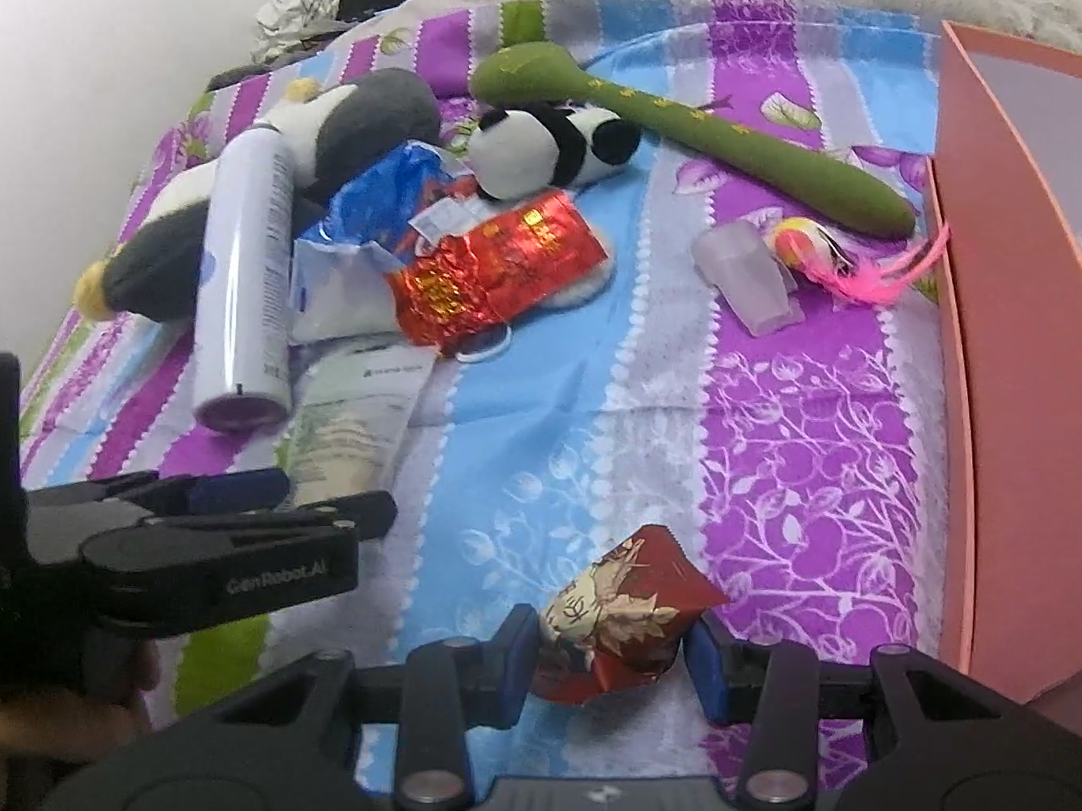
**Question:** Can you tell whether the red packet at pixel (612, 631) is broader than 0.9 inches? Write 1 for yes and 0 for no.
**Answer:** 1

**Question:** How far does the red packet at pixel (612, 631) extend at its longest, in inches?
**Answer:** 2 inches

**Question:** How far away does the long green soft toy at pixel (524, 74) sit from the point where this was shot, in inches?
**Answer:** 17 inches

